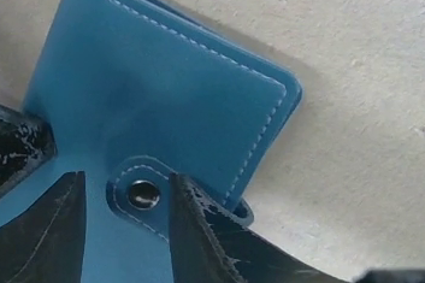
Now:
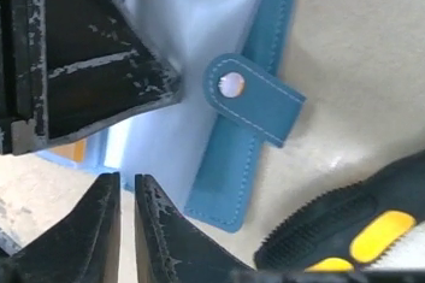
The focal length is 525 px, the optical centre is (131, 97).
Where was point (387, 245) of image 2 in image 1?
out of view
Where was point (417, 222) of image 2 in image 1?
out of view
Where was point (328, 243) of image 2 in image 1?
out of view
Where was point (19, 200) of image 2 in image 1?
out of view
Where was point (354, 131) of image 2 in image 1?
out of view
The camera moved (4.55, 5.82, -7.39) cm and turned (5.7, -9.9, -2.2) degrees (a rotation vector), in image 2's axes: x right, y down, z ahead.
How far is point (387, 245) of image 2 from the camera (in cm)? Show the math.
In image 1: out of view, so can't triangulate
Estimated depth ~ 17.8 cm
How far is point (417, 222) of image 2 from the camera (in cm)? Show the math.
In image 1: out of view, so can't triangulate
Estimated depth ~ 17.4 cm
